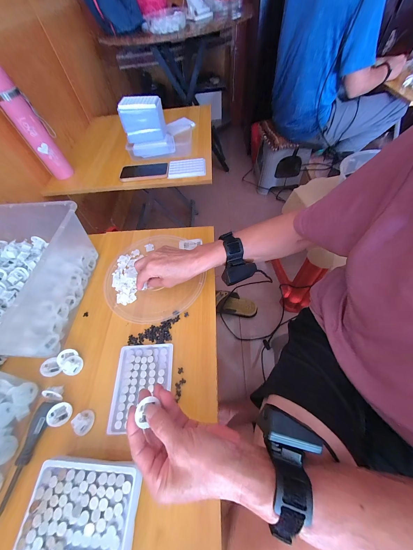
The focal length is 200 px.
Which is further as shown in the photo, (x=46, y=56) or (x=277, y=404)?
(x=46, y=56)

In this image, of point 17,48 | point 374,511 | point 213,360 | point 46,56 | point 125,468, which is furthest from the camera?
point 46,56

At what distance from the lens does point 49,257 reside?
16.37 inches

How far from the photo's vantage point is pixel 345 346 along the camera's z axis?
323 millimetres

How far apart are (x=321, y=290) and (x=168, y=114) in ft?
3.132

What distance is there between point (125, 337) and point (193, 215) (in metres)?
0.922

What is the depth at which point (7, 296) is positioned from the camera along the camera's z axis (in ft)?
1.319

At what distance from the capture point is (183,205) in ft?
3.676

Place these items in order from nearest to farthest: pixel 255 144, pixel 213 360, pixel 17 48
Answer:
1. pixel 213 360
2. pixel 17 48
3. pixel 255 144

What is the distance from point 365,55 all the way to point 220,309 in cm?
107.5

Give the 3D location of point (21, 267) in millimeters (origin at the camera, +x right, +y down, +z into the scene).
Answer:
(-409, -16, 436)

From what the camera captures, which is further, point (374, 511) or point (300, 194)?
point (300, 194)

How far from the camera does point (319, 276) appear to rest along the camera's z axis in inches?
26.48

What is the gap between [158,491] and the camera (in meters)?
0.201

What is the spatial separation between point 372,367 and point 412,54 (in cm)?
128.6

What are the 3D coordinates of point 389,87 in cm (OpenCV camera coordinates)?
(69.8, -71.5, 75.1)

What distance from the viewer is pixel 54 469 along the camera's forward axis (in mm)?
255

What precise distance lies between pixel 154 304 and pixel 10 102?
599 mm

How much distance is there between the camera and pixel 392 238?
205 mm

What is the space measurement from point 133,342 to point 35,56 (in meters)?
0.855

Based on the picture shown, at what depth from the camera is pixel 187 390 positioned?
1.068ft

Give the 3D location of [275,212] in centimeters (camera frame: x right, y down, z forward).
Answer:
(42.7, -38.8, 123.0)

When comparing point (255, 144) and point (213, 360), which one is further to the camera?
point (255, 144)
